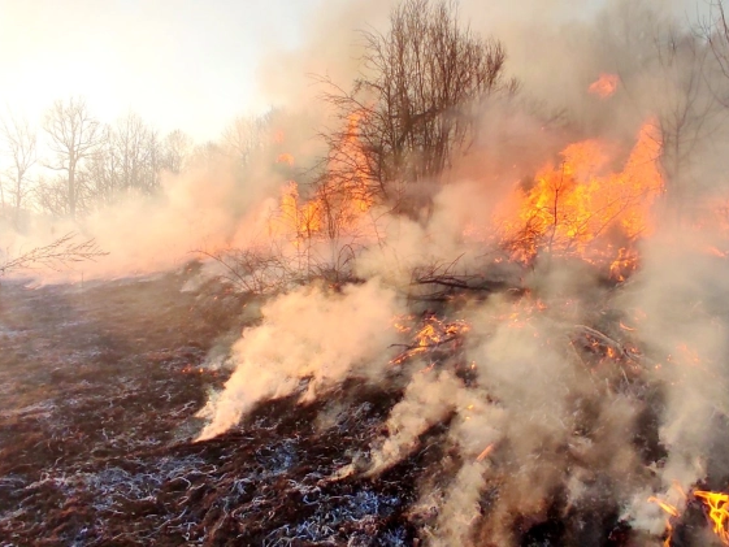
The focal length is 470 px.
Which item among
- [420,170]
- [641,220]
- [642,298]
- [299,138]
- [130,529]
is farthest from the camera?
[299,138]

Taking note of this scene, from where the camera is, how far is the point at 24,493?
12.4ft

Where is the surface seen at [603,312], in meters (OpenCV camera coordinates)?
(2.86, 0.47, 5.80)

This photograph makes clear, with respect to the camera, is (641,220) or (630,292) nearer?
(630,292)

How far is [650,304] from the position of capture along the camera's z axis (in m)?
5.80

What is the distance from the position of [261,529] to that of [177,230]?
14.7 meters

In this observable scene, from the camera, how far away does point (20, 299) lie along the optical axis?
10.8 m

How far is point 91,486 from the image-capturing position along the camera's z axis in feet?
12.8

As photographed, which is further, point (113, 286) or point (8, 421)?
point (113, 286)

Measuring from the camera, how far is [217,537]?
339 cm

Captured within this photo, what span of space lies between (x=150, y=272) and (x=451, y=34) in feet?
35.5

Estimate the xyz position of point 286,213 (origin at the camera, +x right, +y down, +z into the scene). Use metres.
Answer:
(-2.47, -1.88, 14.46)

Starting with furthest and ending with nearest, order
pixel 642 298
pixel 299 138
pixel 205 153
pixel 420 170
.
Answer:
pixel 205 153
pixel 299 138
pixel 420 170
pixel 642 298

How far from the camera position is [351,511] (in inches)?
144

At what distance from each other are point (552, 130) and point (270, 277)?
7546mm

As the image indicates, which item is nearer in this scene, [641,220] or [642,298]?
[642,298]

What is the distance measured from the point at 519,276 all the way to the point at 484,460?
13.7ft

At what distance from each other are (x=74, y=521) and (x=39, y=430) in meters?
1.72

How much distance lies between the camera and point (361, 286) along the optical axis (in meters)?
7.59

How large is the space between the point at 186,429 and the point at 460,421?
2939mm

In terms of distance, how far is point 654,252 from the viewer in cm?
755

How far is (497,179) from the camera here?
11113 mm

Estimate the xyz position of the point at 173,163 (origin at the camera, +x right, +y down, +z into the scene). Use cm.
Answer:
(-1412, -815, 3344)
